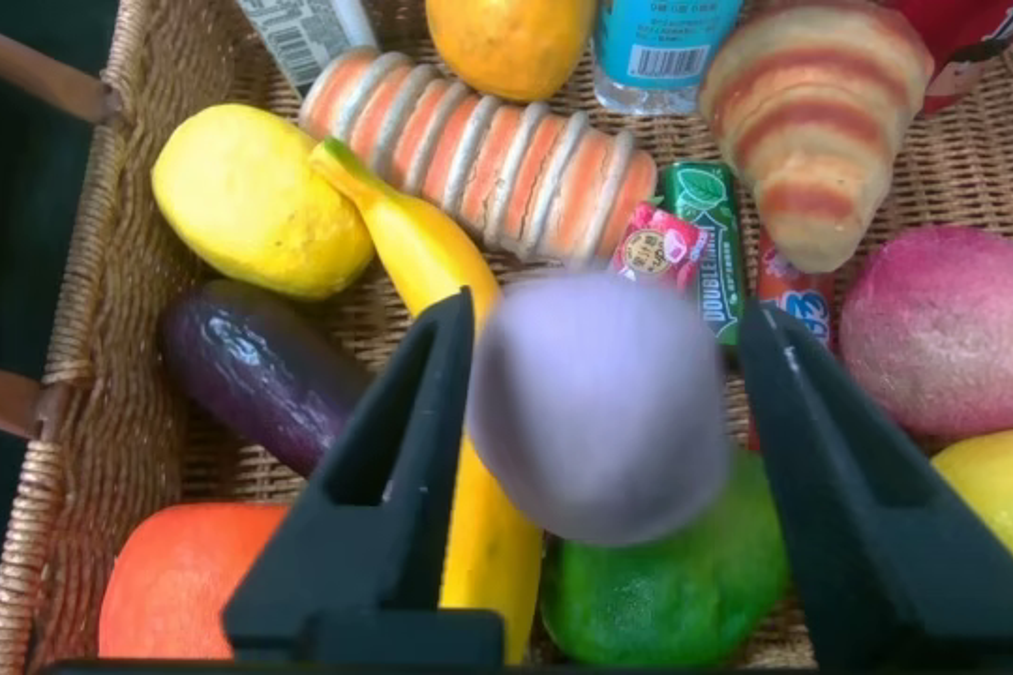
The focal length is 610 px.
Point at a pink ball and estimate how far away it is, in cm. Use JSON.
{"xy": [959, 310], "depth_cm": 18.9}
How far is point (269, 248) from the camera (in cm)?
20.9
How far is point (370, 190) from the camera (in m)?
0.21
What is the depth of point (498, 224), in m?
0.23
